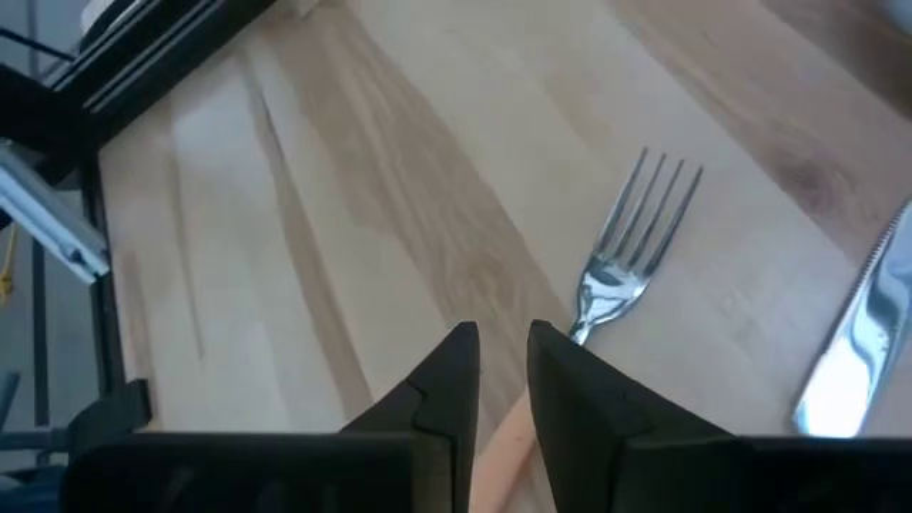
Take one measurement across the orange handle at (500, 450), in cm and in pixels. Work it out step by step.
Physical size ≈ 1.5 cm
Edge pixels: (487, 444), (524, 462)
Apparent size = sqrt((524 - 487)^2 + (462 - 444)^2) = 41 px
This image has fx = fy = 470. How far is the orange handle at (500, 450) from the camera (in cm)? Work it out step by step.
Depth = focal length * physical size / apparent size = 470 * 1.5 / 41 = 17.2 cm
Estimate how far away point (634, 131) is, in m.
0.189
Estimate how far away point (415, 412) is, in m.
0.063
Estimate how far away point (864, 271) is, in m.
0.146
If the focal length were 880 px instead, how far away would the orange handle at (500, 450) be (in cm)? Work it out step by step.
Depth = focal length * physical size / apparent size = 880 * 1.5 / 41 = 32.2 cm
